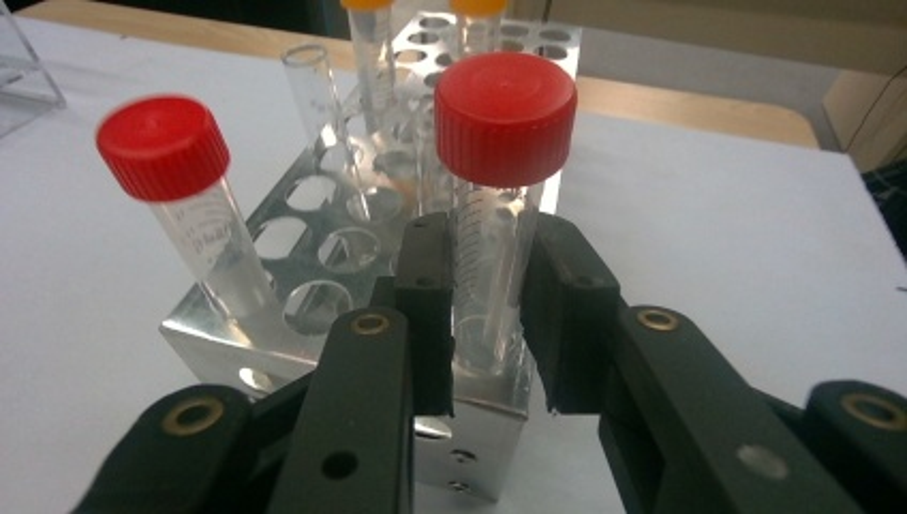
Q1. Would the red cap at column 505, row 93 go between two walls 0.04 m apart? (Y/N)
A1. Y

Q2. Tell me the distance from the viewpoint to the red cap at column 505, row 93. (Unit: meters) Round it.
A2. 0.05 m

